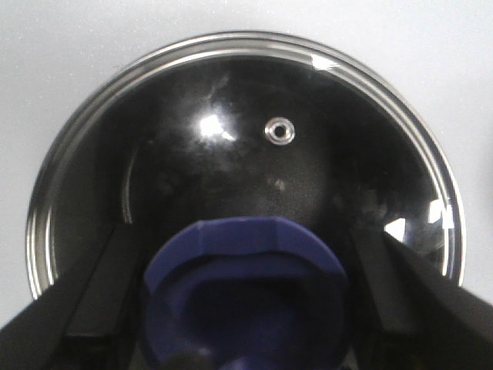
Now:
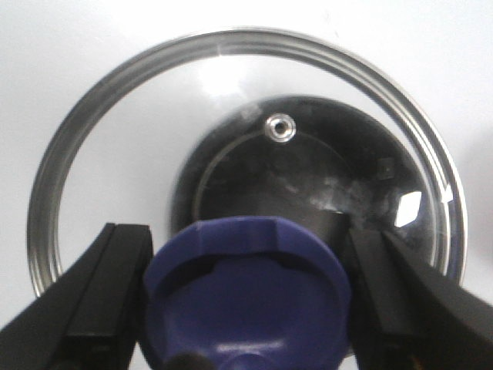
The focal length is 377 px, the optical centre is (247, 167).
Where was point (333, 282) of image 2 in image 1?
on the gripper
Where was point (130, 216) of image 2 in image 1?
hidden
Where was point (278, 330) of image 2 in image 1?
moved
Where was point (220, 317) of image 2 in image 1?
moved
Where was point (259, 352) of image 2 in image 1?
moved
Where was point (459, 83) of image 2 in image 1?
out of view
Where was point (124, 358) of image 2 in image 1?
on the gripper
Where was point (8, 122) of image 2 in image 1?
out of view
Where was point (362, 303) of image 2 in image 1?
on the gripper
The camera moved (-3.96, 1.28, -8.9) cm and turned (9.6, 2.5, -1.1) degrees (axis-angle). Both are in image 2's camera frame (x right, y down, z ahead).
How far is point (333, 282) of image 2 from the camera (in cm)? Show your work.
In image 1: it moves with the camera, so can't triangulate
Estimated depth: about 9.2 cm
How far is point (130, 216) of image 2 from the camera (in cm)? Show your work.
In image 1: hidden, so can't triangulate
Estimated depth: about 31.7 cm
